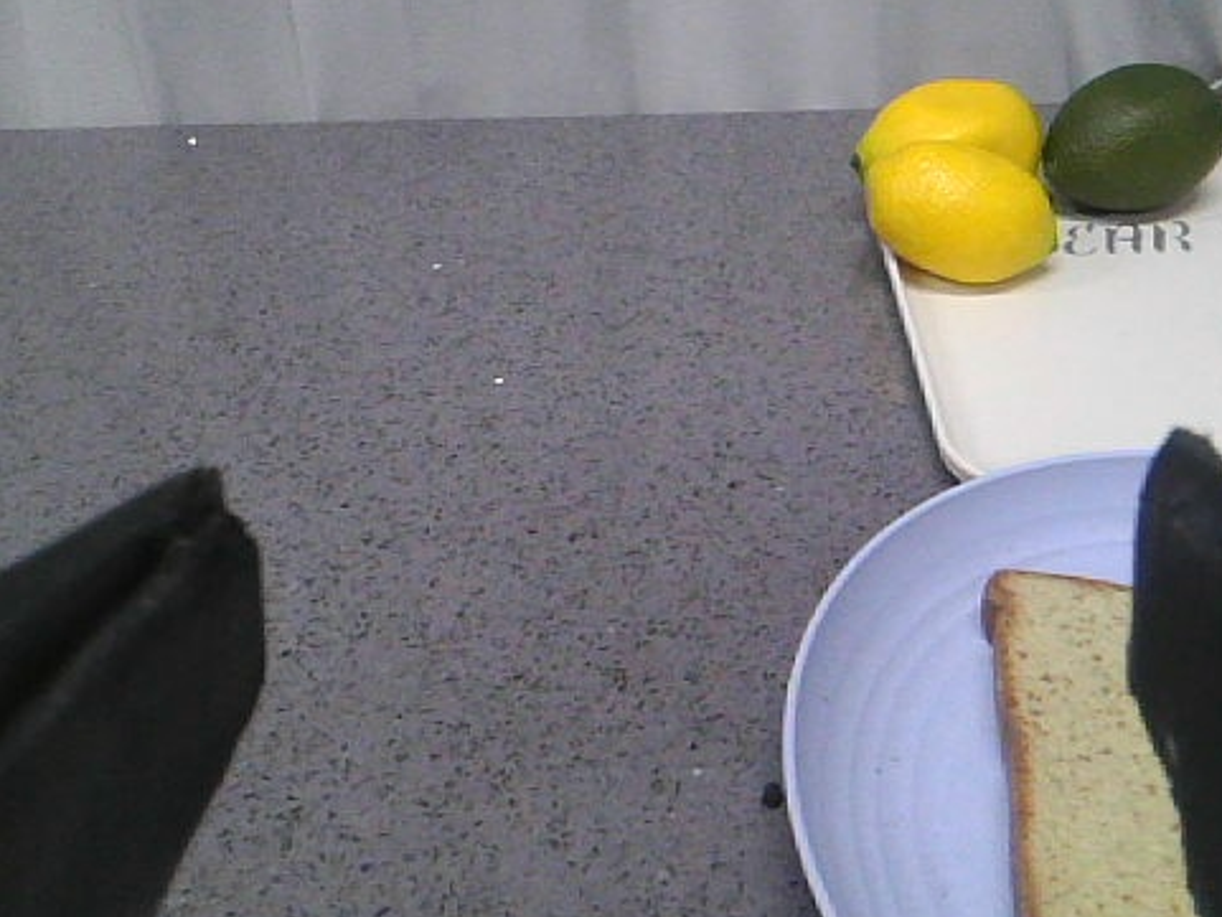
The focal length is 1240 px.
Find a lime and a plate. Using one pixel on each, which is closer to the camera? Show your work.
Lime: at (1141, 133), depth ~ 55.0 cm
Plate: at (893, 763), depth ~ 30.8 cm
Compare the depths: 30.8 < 55.0
Closer: plate
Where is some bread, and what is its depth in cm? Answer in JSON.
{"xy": [1101, 895], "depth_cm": 25.8}
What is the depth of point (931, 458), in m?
0.427
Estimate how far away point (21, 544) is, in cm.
39.8
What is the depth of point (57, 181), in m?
0.647
